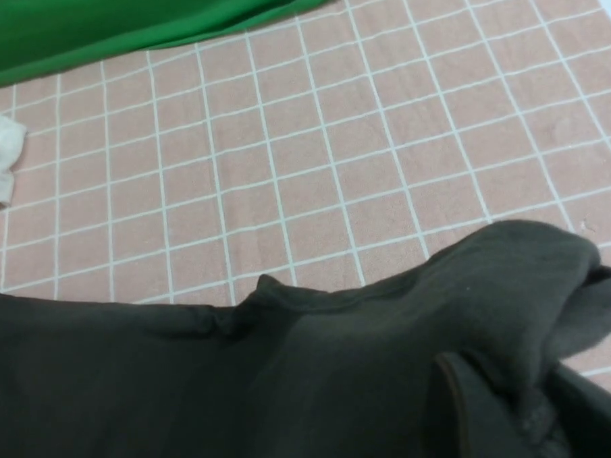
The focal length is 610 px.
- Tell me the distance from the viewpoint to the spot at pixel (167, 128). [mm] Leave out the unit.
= 560
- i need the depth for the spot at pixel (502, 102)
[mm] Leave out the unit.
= 503
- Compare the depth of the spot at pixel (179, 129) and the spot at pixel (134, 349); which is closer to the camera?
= spot at pixel (134, 349)
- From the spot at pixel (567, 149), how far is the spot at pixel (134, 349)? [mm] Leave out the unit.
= 353
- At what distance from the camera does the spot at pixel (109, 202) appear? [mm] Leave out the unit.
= 527
